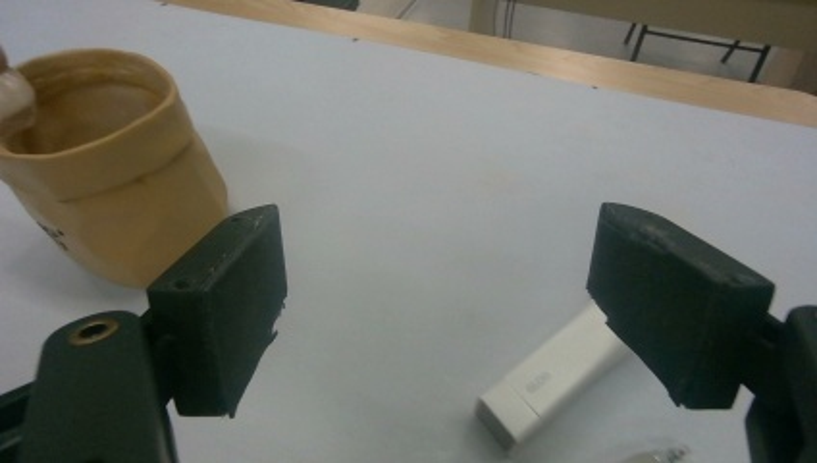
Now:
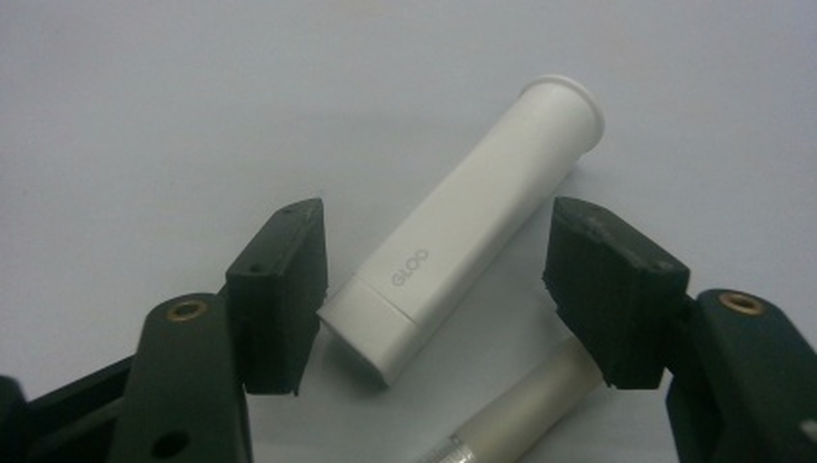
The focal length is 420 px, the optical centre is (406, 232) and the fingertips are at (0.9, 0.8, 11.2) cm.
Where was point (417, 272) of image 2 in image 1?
[543, 386]
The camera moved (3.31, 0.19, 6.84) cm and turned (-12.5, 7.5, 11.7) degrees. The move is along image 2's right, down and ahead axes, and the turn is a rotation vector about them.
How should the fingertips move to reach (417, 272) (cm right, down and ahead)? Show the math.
Match in image 1: (543, 386)
Lens distortion: small
Without the rotation = (543, 386) rotated by (12.5, -7.5, -11.7) degrees = (497, 263)
Parallax in x = 497 - 417 = 80 px
Pixels from centre = 497 - 406 = 91 px
Depth = (focal length * move right - pixels from centre * move ahead) / parallax = (420 * 3.31 - 91 * 6.84) / 80 = (1390.2 - 622.44) / 80 = 767.76 / 80 = 9.6 cm
Right of the camera = (x - centre x) * depth / focal length = (417 - 406) * 9.6 / 420 = 0.3 cm
Down from the camera = (y - centre y) * depth / focal length = (272 - 232) * 9.6 / 420 = 0.9 cm
From the fingertips = (right, down, depth) - fingertips = (0.3, 0.9, 9.6) - (0.9, 0.8, 11.2) = (-0.6, 0.1, -1.6) cm
If I closed now, would that point be between the fingertips? yes
